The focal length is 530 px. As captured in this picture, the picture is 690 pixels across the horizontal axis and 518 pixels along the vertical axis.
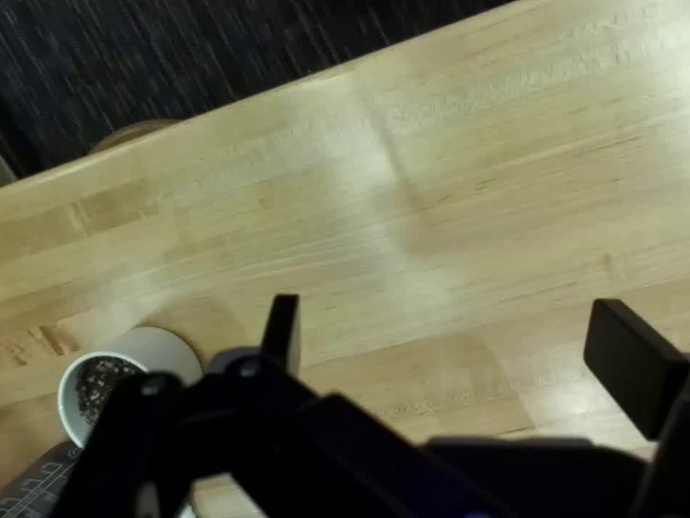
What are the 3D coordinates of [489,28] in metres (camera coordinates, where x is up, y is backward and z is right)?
(0.132, -0.302, 0.083)

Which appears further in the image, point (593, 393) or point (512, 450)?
point (593, 393)

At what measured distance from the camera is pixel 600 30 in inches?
11.56

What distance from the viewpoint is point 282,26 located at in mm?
1280

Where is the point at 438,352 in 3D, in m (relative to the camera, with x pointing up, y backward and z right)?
(-0.062, -0.351, 0.063)

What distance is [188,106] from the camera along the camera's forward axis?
136.5 cm

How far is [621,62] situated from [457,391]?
8.79 inches

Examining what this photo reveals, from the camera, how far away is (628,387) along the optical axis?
0.448 ft

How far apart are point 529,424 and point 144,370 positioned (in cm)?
25.4

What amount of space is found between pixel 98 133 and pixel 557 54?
1.40 m

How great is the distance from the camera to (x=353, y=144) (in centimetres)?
33.0

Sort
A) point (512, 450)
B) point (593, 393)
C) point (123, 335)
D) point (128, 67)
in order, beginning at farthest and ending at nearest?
point (128, 67)
point (123, 335)
point (593, 393)
point (512, 450)

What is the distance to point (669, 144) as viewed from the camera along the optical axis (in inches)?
11.81

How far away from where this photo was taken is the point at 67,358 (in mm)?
406

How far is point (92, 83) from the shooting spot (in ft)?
4.60

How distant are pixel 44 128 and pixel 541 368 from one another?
152.9 centimetres

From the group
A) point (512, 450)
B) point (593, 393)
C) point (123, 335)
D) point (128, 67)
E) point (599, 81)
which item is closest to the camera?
point (512, 450)

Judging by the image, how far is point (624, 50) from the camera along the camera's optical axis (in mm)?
294

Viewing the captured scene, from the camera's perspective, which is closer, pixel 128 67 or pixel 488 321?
pixel 488 321

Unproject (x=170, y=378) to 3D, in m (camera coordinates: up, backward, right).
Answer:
(-0.025, -0.108, -0.036)

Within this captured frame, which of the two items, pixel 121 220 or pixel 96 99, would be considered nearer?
pixel 121 220

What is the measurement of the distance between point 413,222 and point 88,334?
0.842ft

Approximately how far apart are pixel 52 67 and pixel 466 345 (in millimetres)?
1480
